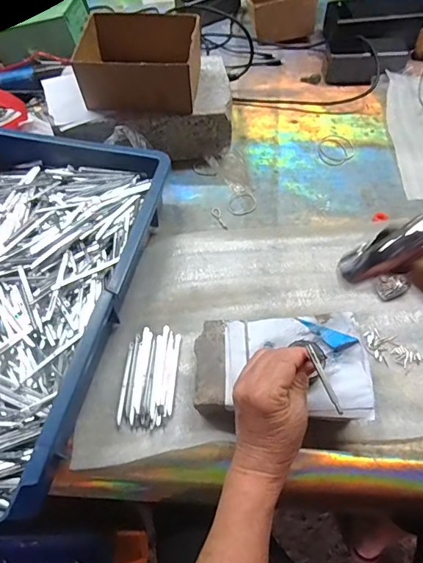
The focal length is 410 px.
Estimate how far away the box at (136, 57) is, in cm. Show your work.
Endpoints: (71, 63), (200, 63)
Real span ~ 17.7 cm
Apparent span = 200 - 71 = 129 px
Distance = focal length * real span / apparent span = 410 * 17.7 / 129 = 56.3 cm
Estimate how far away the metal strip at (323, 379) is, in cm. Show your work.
Endpoints: (307, 345), (341, 415)
Real span ~ 6.4 cm
Apparent span = sqrt((341 - 307)**2 + (415 - 345)**2) = 78 px
Distance = focal length * real span / apparent span = 410 * 6.4 / 78 = 33.6 cm
